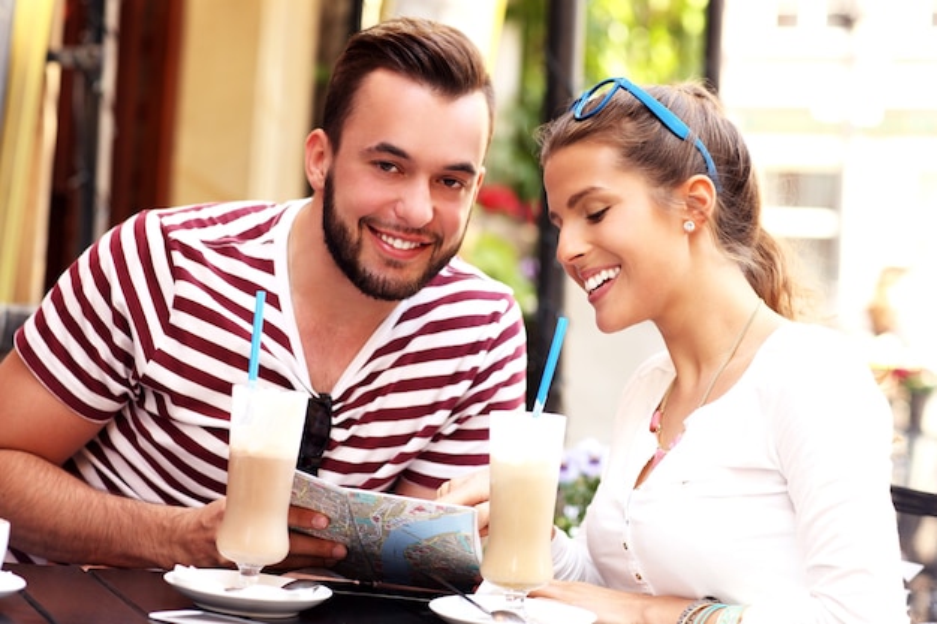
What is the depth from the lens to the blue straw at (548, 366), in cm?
215.2
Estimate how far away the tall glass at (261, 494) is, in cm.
211.9
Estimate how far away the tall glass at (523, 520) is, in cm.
213.3
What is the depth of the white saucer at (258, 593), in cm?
205.3
